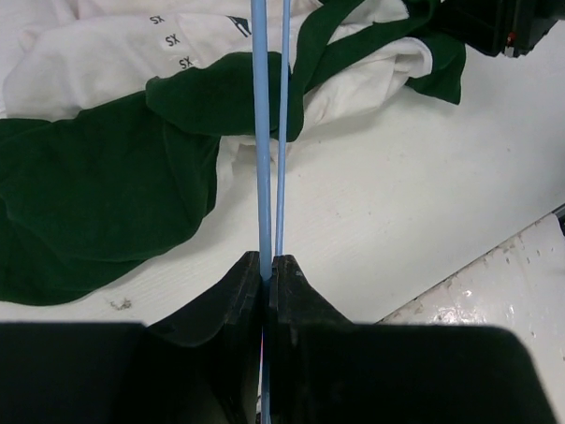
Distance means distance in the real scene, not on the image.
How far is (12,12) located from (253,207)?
25.5cm

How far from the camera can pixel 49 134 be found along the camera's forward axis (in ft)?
0.869

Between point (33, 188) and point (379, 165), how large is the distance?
1.011ft

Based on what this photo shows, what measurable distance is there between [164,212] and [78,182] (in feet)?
0.221

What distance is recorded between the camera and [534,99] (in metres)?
0.435

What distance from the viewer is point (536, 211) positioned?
437mm

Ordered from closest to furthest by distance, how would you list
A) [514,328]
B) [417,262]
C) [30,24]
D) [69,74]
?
1. [69,74]
2. [30,24]
3. [417,262]
4. [514,328]

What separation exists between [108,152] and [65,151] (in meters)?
0.031

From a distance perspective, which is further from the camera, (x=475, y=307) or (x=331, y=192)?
(x=475, y=307)

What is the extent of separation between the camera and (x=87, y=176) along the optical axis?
0.268 metres

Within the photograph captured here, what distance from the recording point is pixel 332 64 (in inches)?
11.91

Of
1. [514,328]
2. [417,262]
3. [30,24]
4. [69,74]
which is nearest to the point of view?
[69,74]

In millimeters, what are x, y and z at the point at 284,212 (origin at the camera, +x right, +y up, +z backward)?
(2, 0, -357)

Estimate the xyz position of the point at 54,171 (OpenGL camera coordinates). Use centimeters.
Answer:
(-16.6, 2.9, -26.5)

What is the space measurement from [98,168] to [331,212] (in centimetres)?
21.3

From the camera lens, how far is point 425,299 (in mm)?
396

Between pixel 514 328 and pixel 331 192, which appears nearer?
pixel 331 192

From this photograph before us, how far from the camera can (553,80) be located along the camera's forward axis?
44.2cm

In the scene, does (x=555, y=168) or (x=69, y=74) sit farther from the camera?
(x=555, y=168)

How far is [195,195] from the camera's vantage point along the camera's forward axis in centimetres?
26.2

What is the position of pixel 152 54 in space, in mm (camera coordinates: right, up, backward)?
(-97, 117, -273)

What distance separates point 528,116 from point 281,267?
17.71 inches

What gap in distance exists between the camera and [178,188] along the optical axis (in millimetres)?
268
